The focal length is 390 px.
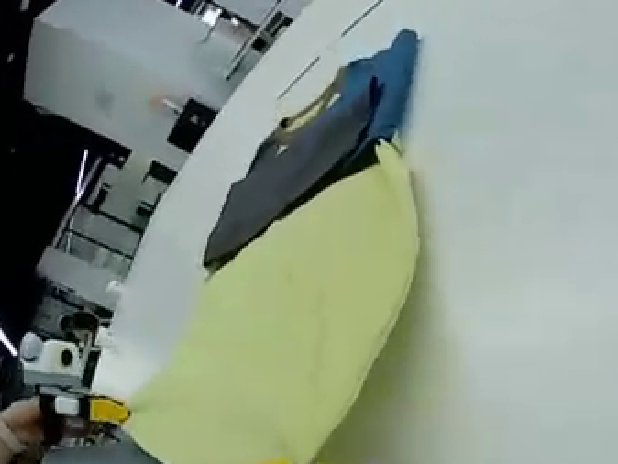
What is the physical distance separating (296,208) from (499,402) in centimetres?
25.8

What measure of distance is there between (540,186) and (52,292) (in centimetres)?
664.1

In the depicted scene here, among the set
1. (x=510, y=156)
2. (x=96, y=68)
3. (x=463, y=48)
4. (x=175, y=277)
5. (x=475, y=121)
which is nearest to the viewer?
(x=510, y=156)

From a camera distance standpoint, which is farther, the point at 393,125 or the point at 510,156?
the point at 393,125

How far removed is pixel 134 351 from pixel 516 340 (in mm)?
848

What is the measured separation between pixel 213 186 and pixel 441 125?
2.092 feet

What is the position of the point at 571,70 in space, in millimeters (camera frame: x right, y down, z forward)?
(140, -93, 162)

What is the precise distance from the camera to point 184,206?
1069mm

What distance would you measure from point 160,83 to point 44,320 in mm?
4609

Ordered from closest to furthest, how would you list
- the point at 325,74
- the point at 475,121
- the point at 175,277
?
the point at 475,121
the point at 325,74
the point at 175,277

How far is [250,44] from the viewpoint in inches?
100.49

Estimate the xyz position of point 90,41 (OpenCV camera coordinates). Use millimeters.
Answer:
(-1649, -1549, 2404)

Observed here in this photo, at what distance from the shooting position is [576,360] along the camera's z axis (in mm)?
106

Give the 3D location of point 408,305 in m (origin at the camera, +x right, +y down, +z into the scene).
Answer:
(0.050, 0.036, 0.188)

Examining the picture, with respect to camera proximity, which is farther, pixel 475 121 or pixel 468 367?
pixel 475 121

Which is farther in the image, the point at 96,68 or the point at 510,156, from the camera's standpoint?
the point at 96,68

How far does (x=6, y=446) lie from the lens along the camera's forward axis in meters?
0.335

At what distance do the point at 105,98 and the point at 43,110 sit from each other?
906mm

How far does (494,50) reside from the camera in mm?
225

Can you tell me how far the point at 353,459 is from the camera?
165mm

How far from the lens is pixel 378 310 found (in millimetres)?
186

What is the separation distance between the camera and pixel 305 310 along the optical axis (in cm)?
24.0

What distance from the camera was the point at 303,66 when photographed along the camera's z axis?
0.660 meters
